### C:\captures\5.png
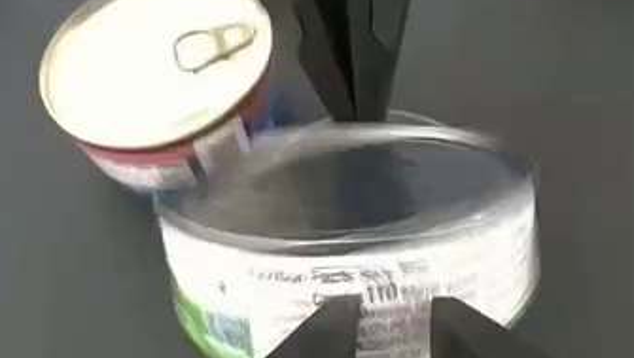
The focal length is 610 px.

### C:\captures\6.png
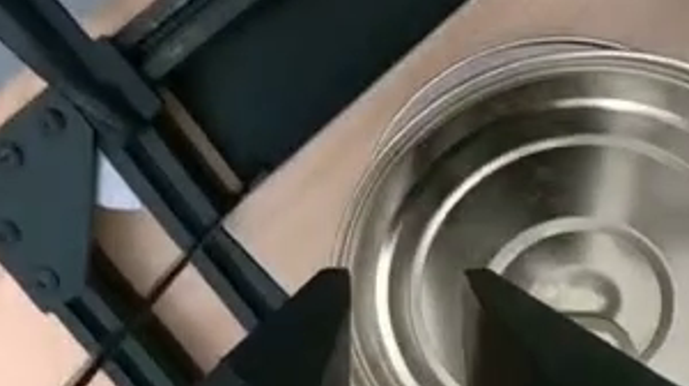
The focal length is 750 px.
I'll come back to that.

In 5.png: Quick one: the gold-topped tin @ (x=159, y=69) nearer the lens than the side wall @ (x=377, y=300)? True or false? False.
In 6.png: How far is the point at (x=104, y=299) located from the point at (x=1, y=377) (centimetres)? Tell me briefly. Close to 7.8 centimetres.
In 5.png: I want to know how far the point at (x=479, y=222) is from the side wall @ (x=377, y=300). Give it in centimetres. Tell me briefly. ~2.3 centimetres
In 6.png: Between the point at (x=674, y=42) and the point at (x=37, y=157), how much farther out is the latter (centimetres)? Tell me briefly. Looks like 5.4 centimetres.
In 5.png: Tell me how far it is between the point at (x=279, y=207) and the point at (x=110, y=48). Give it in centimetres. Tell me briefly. They're about 14.3 centimetres apart.
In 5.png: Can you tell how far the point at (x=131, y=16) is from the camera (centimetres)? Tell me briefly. It's roughly 24.3 centimetres from the lens.
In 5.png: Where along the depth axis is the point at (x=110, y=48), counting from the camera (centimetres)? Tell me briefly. It's 23.4 centimetres away.
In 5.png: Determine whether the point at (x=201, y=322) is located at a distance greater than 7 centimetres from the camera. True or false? True.
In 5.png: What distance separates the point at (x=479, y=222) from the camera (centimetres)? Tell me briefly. Maybe 10.7 centimetres.
